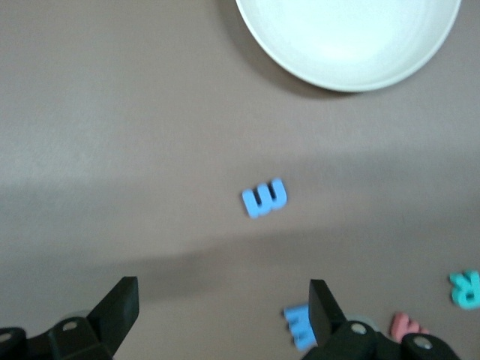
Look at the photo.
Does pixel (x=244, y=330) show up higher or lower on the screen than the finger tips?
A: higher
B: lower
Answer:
B
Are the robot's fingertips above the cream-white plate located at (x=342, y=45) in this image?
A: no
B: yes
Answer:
A
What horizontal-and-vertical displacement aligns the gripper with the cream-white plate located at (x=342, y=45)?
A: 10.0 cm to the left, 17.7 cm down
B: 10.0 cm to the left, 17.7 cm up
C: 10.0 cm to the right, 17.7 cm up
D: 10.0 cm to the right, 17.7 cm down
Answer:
C
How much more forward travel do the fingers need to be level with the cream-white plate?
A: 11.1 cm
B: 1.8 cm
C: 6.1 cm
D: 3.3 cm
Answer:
A
